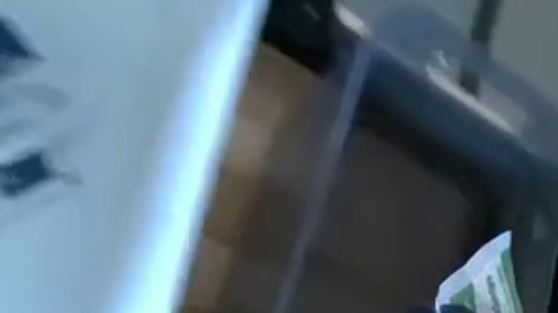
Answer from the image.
Q1. How far off is point x=551, y=267 from whoever took this picture?
(A) 0.422 m
(B) 0.298 m
A1. B

Q2. farther from camera: point x=415, y=96 or point x=555, y=32?
(A) point x=415, y=96
(B) point x=555, y=32
A2. B

Q3. Nearer to camera: point x=199, y=261, or point x=273, y=63?
(A) point x=199, y=261
(B) point x=273, y=63
A3. A

Q4. Point x=26, y=214 — depth?
(A) 0.168 m
(B) 0.238 m
A4. B

Q5. Tell me how far into the scene point x=43, y=12 sits, measured from the camera.
(A) 0.442 m
(B) 0.256 m
A5. B

